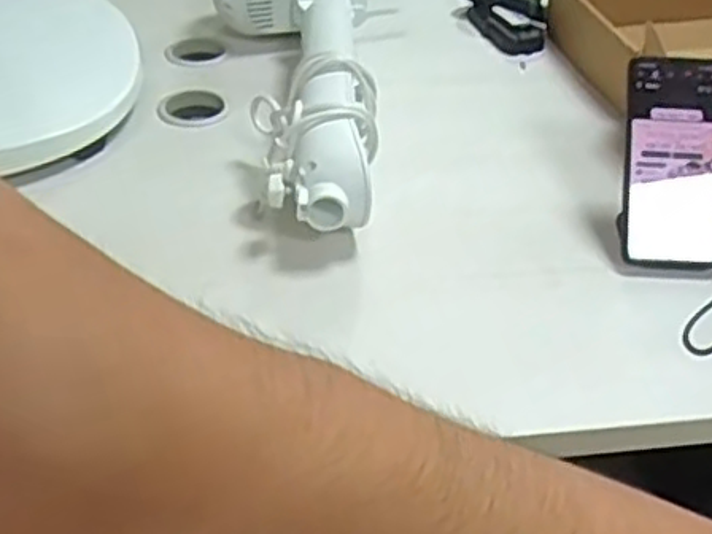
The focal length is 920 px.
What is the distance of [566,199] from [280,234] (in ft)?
0.806

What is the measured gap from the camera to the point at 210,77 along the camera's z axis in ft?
3.122

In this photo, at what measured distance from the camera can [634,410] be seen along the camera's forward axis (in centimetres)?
59.6

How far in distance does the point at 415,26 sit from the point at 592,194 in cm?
39.3

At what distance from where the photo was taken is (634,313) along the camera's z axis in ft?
2.159

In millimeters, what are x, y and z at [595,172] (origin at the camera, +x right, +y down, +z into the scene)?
(212, -84, 802)

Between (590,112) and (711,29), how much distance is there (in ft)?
1.118

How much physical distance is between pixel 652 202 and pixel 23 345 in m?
1.157

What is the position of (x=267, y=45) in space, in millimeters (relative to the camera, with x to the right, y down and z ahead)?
(-93, -236, 984)

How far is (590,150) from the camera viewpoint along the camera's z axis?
2.735 ft

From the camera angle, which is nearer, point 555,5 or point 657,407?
point 657,407

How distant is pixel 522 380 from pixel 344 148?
0.220m

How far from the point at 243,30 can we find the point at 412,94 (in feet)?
0.676

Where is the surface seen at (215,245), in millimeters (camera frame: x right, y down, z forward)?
(-108, -17, 720)

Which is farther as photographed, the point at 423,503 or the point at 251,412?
the point at 423,503

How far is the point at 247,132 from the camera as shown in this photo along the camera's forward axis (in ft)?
2.786

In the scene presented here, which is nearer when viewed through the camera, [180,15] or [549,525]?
[549,525]

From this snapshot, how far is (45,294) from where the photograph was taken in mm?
151

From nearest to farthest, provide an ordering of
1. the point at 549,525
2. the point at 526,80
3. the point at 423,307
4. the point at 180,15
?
the point at 549,525 < the point at 423,307 < the point at 526,80 < the point at 180,15

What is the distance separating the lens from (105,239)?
2.375 ft

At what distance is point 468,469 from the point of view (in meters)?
0.211

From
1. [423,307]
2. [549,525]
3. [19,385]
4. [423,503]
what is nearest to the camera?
[19,385]

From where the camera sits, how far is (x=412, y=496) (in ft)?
0.648
